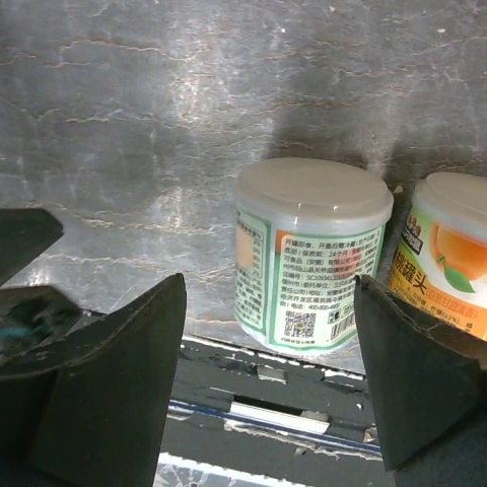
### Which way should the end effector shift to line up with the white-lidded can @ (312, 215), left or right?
Right

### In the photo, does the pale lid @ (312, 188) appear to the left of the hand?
Nope

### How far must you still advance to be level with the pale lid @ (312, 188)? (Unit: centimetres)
About 3.5 cm

